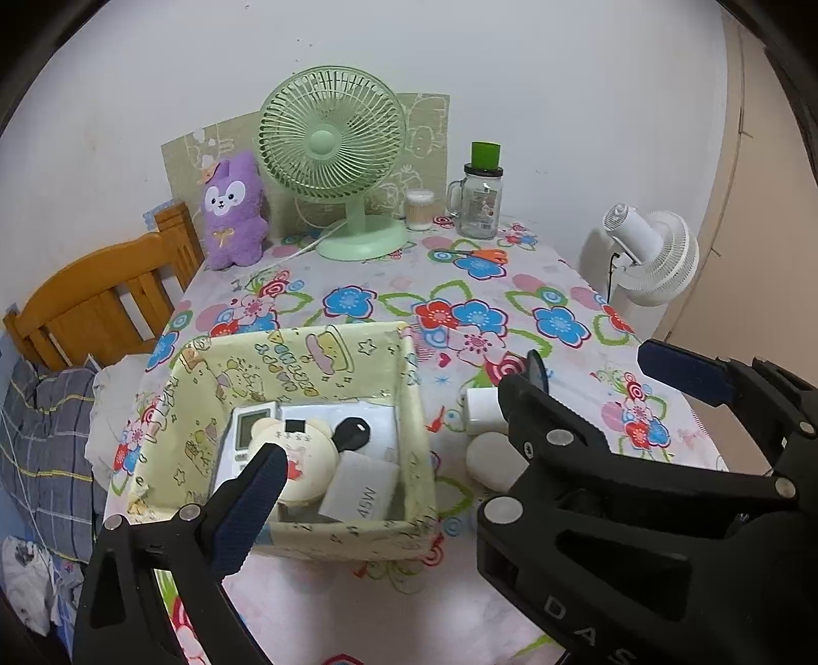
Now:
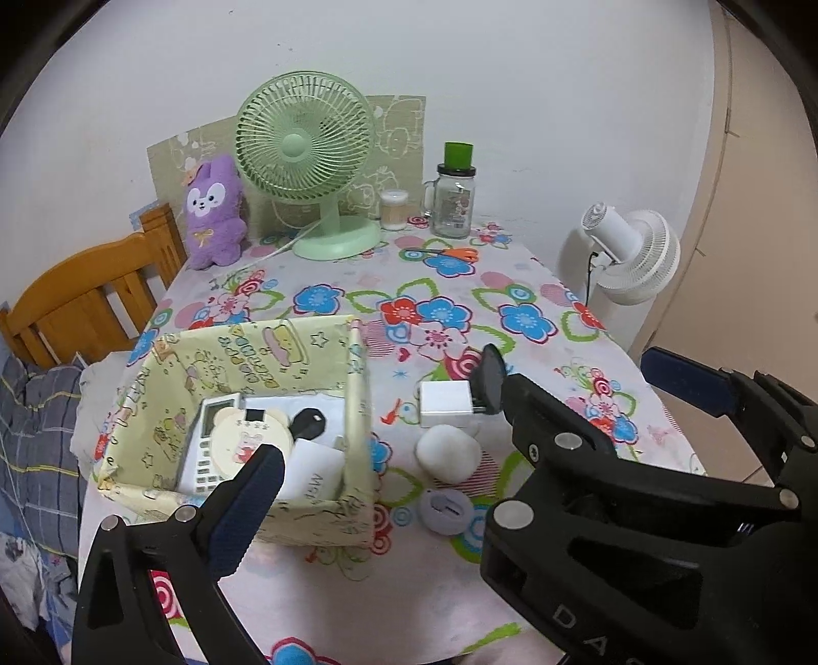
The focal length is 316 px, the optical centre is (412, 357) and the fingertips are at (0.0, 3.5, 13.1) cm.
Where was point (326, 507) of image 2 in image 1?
[400, 528]
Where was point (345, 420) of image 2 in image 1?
[402, 431]
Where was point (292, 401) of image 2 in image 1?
[332, 409]
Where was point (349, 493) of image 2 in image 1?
[424, 513]
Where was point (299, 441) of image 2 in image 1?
[345, 453]
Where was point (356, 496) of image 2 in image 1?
[431, 516]
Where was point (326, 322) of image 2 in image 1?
[375, 329]
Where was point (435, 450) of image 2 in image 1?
[485, 458]
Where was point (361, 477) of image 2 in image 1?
[431, 493]
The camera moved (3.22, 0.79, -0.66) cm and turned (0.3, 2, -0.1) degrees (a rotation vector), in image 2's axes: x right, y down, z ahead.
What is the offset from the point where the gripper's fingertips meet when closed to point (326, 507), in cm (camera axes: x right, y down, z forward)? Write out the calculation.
Same point in image 1: (400, 528)
Lens distortion: too large to triangulate
Depth by eye ≈ 14.1 cm
Right of the camera ≈ -4.3 cm
Down from the camera ≈ 7.5 cm
From the fingertips = (right, down, depth) − fingertips = (-4.3, 7.5, 14.1) − (0.0, 3.5, 13.1) = (-4.3, 4.0, 1.0) cm
Between the fingers? no
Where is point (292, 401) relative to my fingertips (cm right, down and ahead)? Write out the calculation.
Same point in image 1: (332, 409)
Lens distortion: too large to triangulate
Depth by eye ≈ 29.0 cm
Right of the camera ≈ -11.7 cm
Down from the camera ≈ 4.3 cm
From the fingertips = (right, down, depth) − fingertips = (-11.7, 4.3, 29.0) − (0.0, 3.5, 13.1) = (-11.7, 0.8, 15.9) cm
Between the fingers? no
